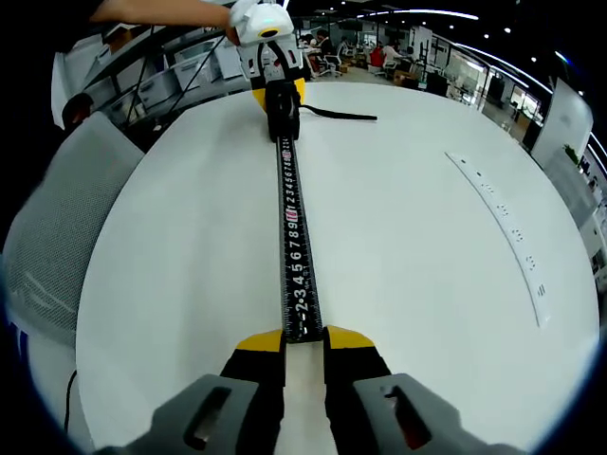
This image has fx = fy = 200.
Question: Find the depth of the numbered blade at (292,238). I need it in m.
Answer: 0.155

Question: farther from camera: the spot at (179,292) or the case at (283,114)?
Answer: case at (283,114)

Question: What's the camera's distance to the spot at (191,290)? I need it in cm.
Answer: 14.3

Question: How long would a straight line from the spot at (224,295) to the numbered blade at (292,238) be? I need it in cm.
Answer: 7.0

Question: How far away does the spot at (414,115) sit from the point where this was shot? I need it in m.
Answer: 0.339

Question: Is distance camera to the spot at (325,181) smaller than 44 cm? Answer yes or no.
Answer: yes

